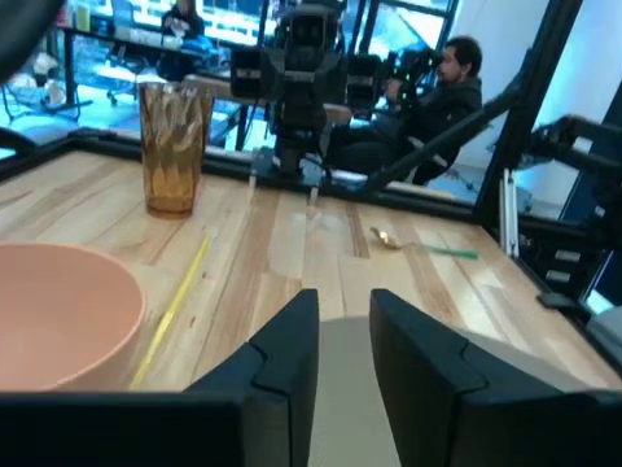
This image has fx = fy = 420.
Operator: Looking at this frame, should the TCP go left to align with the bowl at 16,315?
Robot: Yes.
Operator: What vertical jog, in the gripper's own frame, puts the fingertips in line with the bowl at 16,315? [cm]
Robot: Down by 9.6 centimetres.
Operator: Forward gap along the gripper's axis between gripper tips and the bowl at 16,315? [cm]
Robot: 15.9 centimetres.
